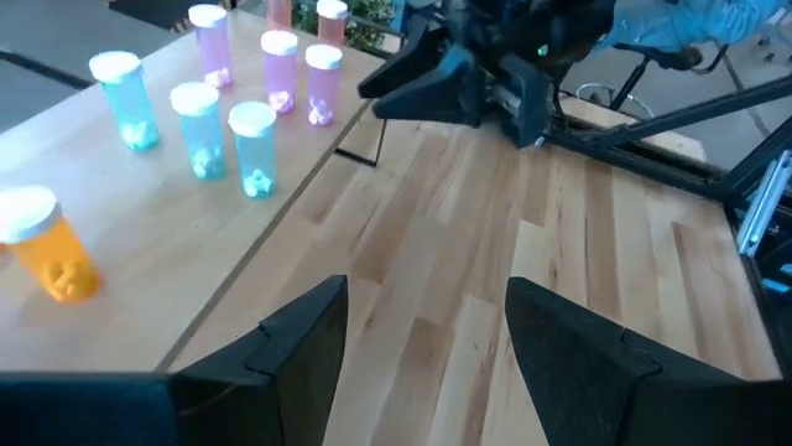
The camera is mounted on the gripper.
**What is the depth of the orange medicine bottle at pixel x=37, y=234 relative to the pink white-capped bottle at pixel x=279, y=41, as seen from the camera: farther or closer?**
closer

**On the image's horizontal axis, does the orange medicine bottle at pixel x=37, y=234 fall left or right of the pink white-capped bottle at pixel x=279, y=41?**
left

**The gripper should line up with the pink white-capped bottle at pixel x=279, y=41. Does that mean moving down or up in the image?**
up

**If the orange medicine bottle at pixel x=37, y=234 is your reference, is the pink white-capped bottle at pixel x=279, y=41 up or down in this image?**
up

